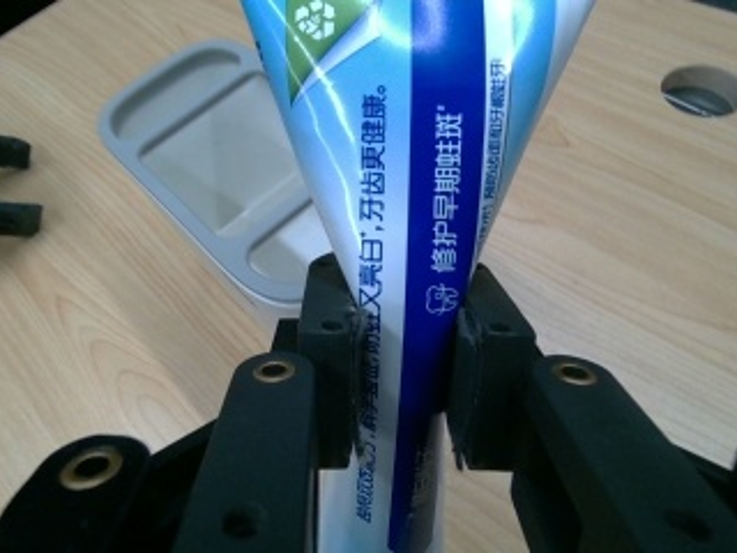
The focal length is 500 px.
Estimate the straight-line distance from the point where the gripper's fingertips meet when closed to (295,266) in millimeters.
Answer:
65

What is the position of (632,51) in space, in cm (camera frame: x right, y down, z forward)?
(18.6, -15.9, 35.7)

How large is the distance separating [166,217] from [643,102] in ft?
1.065

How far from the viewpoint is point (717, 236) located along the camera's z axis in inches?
10.93

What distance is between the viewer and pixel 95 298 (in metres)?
0.307

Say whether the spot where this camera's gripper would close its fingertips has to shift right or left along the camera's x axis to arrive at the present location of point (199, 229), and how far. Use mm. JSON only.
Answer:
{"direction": "left", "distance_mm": 65}

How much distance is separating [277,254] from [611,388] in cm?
12.6

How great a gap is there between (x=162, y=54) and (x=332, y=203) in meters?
0.428

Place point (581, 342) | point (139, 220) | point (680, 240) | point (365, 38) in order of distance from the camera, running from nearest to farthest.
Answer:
point (365, 38) → point (581, 342) → point (680, 240) → point (139, 220)

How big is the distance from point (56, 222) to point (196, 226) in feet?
0.754

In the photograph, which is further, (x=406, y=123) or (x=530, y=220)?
(x=530, y=220)

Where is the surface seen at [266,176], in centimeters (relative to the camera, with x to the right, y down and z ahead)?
(-4.0, -3.9, 19.5)

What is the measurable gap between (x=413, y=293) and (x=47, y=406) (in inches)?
11.07

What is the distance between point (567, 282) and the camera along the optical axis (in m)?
0.274

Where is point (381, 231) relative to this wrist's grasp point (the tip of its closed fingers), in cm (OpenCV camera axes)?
(-0.4, -1.3, -4.0)

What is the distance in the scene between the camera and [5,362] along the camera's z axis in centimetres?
29.1

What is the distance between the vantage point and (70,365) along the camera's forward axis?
0.935 ft

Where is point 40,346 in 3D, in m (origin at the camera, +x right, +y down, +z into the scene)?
(-0.198, 0.042, 0.294)

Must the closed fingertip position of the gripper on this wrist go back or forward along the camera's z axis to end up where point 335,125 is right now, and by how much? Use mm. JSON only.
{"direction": "back", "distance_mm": 44}

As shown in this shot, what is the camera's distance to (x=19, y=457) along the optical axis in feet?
0.857

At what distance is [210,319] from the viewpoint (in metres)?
0.290

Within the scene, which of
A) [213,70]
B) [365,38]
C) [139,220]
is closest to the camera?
[365,38]

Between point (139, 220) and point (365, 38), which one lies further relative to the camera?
point (139, 220)

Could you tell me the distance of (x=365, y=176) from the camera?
70 mm

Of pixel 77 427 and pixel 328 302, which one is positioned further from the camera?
pixel 77 427

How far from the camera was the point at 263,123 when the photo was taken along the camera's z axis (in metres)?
0.210

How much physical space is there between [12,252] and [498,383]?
1.218 feet
